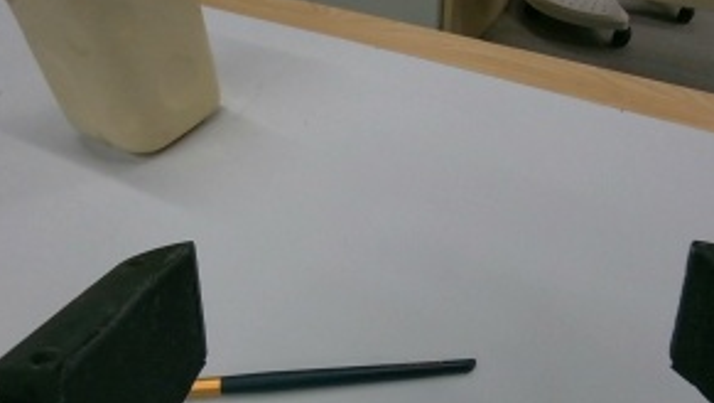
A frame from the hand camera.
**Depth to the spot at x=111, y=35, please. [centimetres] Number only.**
29.2

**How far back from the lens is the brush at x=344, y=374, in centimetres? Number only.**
22.1

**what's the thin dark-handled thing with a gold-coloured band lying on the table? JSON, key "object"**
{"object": "brush"}

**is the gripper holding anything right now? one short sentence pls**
No, the jaws are open and nothing is gripped between them.

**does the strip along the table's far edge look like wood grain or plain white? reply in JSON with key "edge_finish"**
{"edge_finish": "wood grain"}

